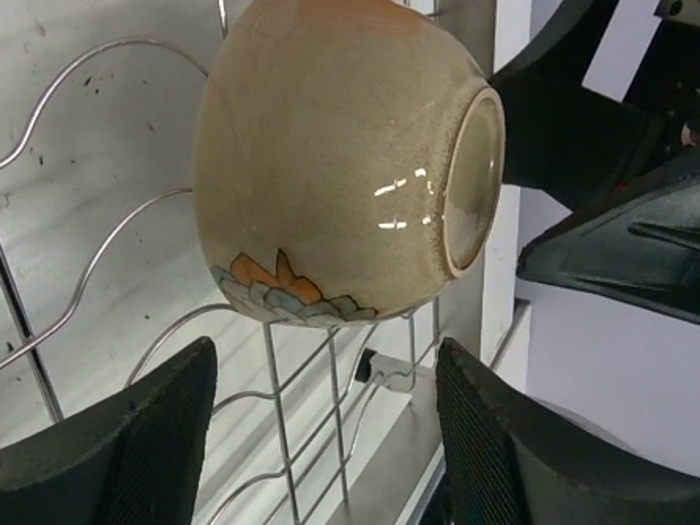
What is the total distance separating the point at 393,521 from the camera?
0.976 ft

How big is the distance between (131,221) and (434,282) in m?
0.111

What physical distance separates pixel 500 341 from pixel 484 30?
53.9cm

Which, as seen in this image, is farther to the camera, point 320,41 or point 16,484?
point 320,41

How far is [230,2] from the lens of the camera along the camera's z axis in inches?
9.51

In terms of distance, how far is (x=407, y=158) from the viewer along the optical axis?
0.512 ft

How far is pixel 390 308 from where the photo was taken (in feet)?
0.576

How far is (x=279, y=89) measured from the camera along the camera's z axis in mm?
155

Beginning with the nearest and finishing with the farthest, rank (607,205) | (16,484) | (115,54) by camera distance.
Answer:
1. (16,484)
2. (607,205)
3. (115,54)

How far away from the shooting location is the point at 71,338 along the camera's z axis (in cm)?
20.3

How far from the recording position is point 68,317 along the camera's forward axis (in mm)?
194

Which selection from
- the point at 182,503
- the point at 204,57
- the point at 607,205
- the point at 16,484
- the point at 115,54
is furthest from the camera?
the point at 204,57

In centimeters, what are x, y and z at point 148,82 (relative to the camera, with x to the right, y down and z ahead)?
(-6.9, -6.2, 21.3)

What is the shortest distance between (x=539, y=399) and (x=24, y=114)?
904 mm

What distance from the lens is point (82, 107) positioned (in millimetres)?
191

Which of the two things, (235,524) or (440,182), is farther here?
(235,524)

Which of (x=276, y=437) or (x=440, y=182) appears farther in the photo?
(x=276, y=437)

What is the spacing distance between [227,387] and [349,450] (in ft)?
0.519

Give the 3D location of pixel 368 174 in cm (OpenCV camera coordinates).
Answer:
(0.5, -2.2, 15.3)

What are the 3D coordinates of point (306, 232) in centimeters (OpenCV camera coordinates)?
(-1.1, -0.8, 15.6)

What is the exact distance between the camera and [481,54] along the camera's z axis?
30.5cm

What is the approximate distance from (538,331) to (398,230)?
0.781 m

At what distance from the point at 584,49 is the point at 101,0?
0.189 meters
